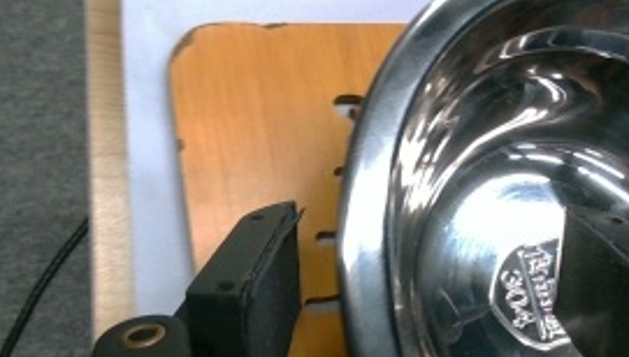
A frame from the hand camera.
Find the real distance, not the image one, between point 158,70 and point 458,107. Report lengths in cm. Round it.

7 cm

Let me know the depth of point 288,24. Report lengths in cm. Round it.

14 cm

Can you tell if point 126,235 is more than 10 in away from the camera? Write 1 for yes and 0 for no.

0

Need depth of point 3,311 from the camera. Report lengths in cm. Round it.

74 cm

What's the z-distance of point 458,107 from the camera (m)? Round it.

0.12 m

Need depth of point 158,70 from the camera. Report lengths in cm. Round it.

13 cm

